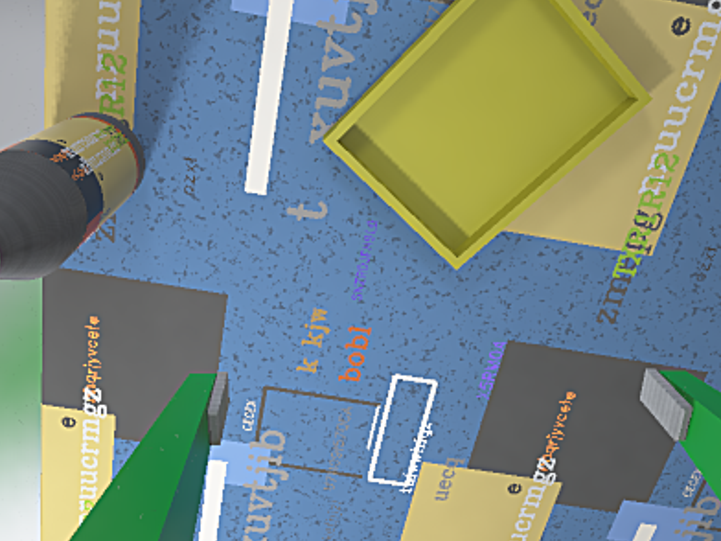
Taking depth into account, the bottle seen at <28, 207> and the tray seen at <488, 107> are 270 mm apart.
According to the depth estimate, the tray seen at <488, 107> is 405 mm from the camera.
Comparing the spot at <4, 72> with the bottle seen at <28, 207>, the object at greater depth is the spot at <4, 72>.
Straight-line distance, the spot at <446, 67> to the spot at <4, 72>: 1030 mm.
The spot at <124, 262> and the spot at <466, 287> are 240 mm apart.
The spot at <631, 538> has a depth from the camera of 556 mm.
